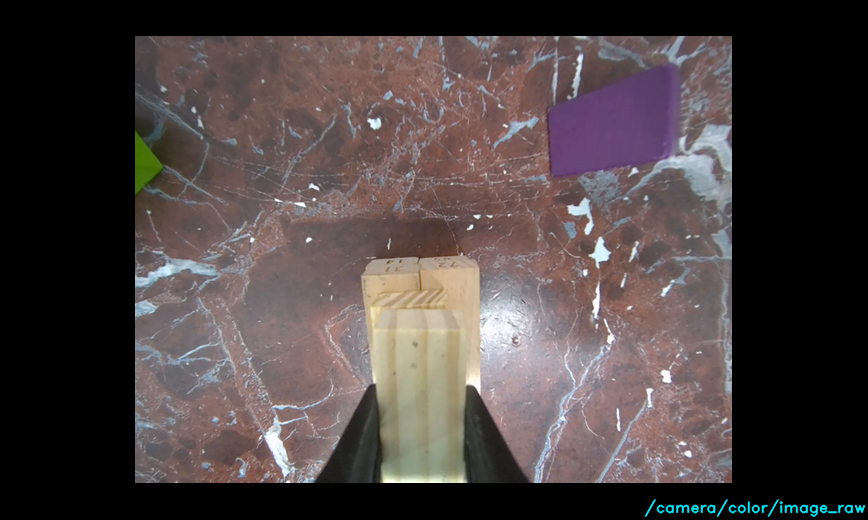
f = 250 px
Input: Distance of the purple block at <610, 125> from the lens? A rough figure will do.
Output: 0.10 m.
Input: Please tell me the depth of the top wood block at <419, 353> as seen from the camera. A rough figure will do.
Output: 0.08 m.
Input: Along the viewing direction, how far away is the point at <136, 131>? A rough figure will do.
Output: 0.12 m.
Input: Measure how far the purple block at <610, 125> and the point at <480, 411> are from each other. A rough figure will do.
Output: 0.11 m.
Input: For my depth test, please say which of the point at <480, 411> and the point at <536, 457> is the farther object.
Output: The point at <536, 457>.
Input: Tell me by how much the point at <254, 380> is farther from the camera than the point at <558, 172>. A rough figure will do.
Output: 0.03 m.
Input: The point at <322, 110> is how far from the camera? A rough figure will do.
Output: 0.12 m.
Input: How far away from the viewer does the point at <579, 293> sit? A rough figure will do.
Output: 0.14 m.
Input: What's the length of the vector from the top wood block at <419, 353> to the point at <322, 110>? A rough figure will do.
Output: 0.11 m.
